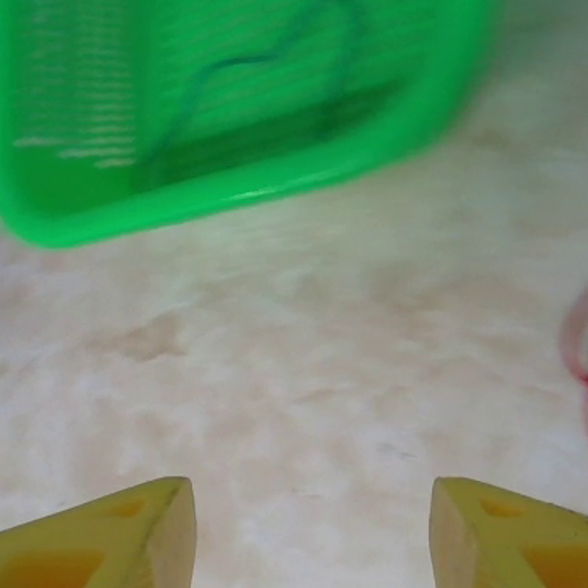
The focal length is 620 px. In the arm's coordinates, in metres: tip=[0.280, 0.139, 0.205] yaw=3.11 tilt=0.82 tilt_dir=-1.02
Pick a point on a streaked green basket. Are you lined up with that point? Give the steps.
Streaked green basket: at (230, 46)
Where the gripper would land if lowered straight down: (547, 438)
Offset right in the image ≈ -0.159 m
Offset up in the image ≈ 0.223 m
Image right, in the arm's axes = (cos(yaw), sin(yaw)) = (cos(3.11), sin(3.11)) = (-1.000, 0.032)
Image up, in the arm's axes = (-sin(yaw), cos(yaw)) = (-0.032, -1.000)
Move = offset right × image right + offset up × image up = -0.159 × (-1.000, 0.032) + 0.223 × (-0.032, -1.000) = (0.152, -0.228) m
New position = tip + move = (0.280, 0.139) + (0.152, -0.228) = (0.432, -0.089) m
Distance to move = √(0.152² + (-0.228)²) = 0.274 m
Lined up (within 0.02 m)? 0.274 ≥ 0.02, so no
